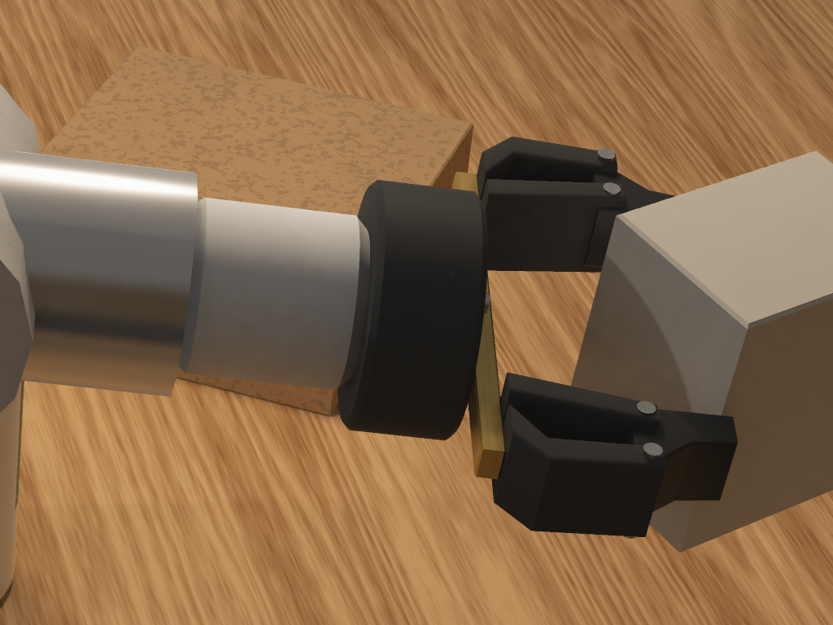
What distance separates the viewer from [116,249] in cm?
76.2

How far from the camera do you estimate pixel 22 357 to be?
753 mm

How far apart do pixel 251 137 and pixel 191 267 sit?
0.506 m

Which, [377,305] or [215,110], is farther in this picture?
[215,110]

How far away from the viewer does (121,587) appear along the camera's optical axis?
1073 millimetres

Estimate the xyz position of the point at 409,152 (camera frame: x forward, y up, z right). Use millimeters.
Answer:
(1270, 62, -3)

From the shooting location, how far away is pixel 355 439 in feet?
3.821

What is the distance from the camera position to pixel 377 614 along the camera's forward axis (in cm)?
107.5

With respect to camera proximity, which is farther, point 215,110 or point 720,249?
point 215,110

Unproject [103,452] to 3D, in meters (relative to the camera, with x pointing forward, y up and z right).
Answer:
(1.140, -0.049, -0.108)

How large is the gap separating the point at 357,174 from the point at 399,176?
1.6 cm

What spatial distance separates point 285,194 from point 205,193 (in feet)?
0.098

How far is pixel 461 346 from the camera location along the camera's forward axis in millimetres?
770

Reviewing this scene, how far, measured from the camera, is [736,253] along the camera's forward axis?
0.779 m

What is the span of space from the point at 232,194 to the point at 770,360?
482 mm

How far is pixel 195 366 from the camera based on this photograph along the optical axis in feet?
2.565

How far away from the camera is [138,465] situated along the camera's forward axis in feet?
3.727

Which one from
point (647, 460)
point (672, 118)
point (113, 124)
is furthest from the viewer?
point (672, 118)

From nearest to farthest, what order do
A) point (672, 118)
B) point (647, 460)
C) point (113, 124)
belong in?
point (647, 460)
point (113, 124)
point (672, 118)

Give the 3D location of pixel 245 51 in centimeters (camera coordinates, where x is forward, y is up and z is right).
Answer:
(142.2, 11.3, -7.4)

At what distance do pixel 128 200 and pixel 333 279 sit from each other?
0.168 feet

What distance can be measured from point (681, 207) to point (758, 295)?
0.035m
